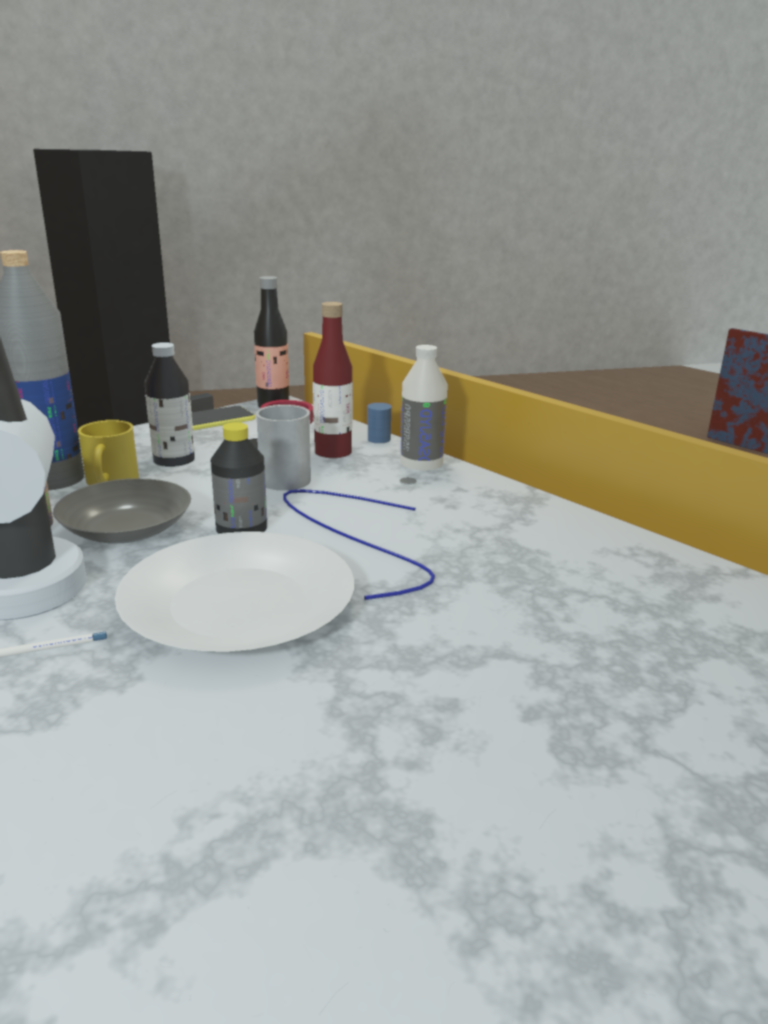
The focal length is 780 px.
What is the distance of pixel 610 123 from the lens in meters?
4.414

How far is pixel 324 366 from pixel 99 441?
33.6 cm

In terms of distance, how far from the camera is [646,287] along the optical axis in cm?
488.9

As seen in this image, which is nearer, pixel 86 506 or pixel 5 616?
pixel 5 616

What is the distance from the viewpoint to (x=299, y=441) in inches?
42.59

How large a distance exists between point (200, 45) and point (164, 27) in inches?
6.83

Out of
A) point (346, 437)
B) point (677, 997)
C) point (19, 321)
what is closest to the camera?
point (677, 997)

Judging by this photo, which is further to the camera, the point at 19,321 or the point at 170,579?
the point at 19,321

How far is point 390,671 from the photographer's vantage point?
2.379 ft

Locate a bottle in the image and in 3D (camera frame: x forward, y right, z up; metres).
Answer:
[238,483], at (0.933, -0.173, 0.034)

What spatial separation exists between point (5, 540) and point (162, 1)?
3.797 m

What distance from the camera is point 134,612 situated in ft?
2.540

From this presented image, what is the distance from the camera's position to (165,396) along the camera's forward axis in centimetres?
113.0

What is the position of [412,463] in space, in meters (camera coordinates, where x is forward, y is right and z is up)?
(1.182, 0.043, 0.073)

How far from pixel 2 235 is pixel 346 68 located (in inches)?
75.08

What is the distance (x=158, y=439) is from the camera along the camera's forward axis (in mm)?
1160

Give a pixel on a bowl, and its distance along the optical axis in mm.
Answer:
[122,509], 1021 mm

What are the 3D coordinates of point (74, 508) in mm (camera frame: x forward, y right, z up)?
(985, -389, 4)

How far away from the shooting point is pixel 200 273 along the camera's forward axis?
4.179 meters
